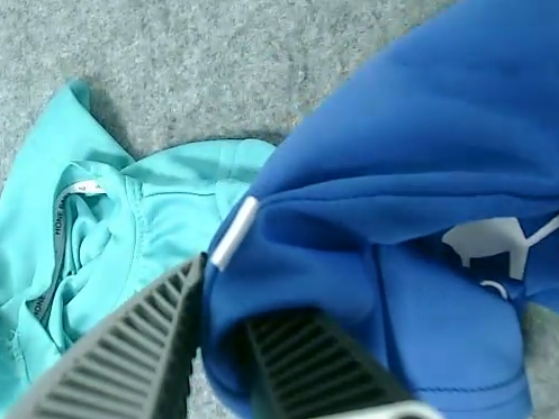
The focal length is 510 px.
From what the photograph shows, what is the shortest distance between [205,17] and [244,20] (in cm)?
2.4

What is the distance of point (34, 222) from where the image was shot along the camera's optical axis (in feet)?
0.93

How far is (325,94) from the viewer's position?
0.24m

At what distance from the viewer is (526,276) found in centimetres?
18.0

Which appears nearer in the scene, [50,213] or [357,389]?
[357,389]

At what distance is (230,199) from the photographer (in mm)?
226

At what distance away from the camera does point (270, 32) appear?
9.98 inches

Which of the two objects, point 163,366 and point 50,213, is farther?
point 50,213

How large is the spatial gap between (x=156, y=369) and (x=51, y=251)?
0.21m

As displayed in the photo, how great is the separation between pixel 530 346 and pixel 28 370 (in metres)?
0.23

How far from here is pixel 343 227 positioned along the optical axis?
0.407ft

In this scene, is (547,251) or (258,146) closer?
(547,251)

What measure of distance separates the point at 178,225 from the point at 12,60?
0.574 ft

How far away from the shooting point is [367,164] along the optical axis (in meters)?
0.12

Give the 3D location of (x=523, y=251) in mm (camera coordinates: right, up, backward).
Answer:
(82, -14, -179)

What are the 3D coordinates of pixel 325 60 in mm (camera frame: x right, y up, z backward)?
(22, 72, -243)

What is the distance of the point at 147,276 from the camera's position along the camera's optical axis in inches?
9.81

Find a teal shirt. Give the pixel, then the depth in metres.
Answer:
(81,245), 0.265 metres
